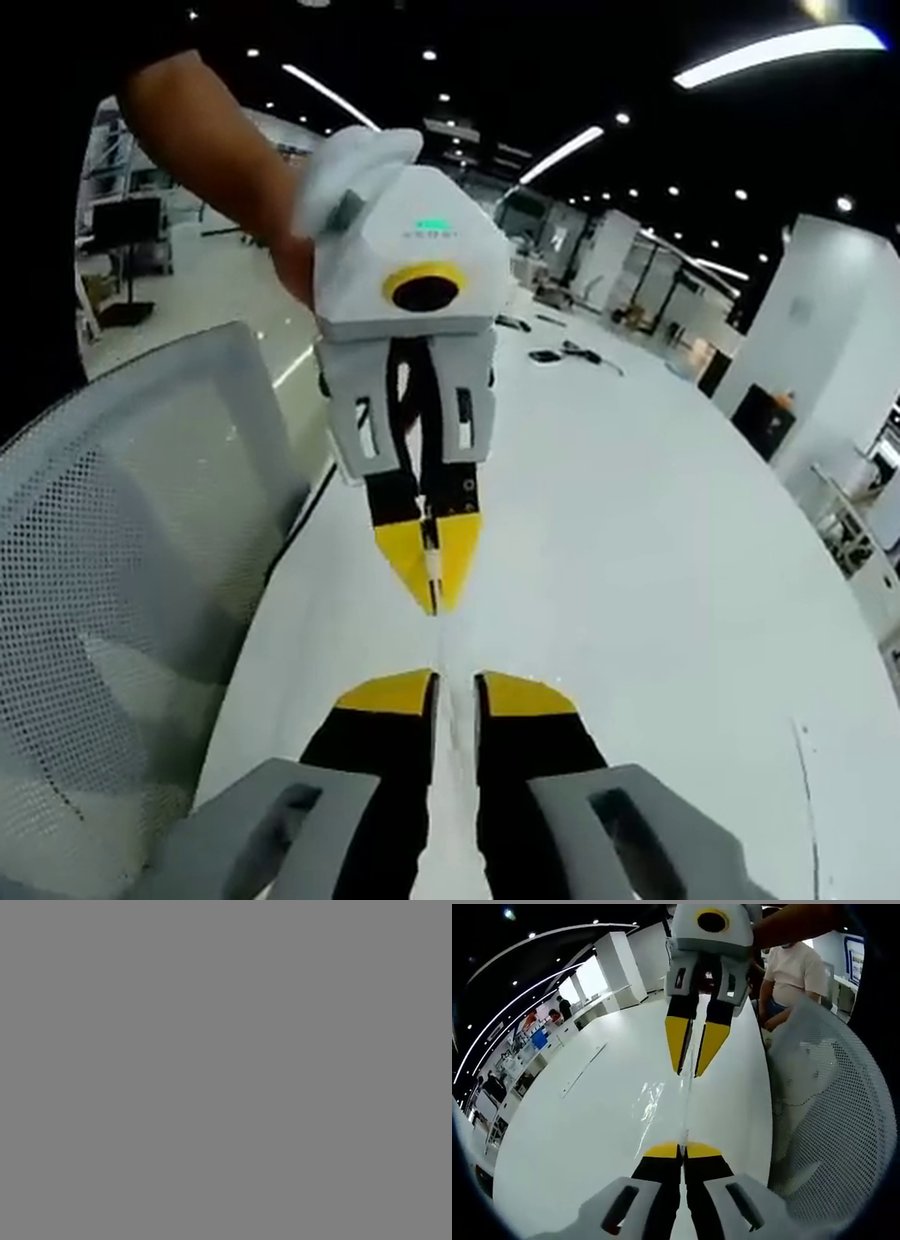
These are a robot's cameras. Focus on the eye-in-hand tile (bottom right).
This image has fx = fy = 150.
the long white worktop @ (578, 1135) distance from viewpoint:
0.277 metres
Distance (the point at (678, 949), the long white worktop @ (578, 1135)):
0.411 metres
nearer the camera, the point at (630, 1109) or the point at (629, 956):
the point at (630, 1109)
